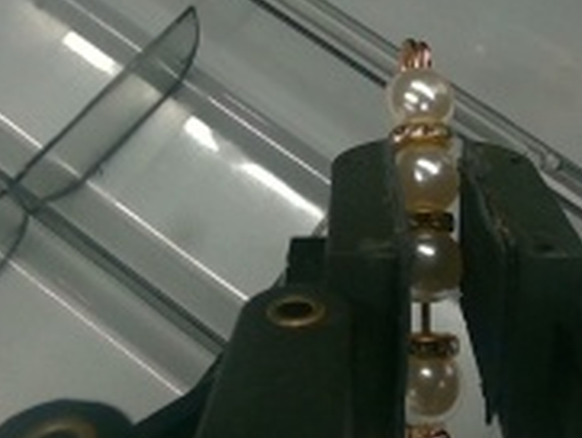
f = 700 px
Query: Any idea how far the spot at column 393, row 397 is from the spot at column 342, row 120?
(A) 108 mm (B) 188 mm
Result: A
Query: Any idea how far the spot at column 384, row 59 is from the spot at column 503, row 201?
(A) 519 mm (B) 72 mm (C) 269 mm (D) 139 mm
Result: B
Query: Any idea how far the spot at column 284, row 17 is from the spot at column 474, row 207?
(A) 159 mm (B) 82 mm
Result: B
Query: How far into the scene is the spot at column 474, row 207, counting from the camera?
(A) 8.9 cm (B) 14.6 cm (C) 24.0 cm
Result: A
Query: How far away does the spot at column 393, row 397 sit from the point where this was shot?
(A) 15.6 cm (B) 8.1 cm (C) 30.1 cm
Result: B
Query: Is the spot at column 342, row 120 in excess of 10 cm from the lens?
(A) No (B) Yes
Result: B
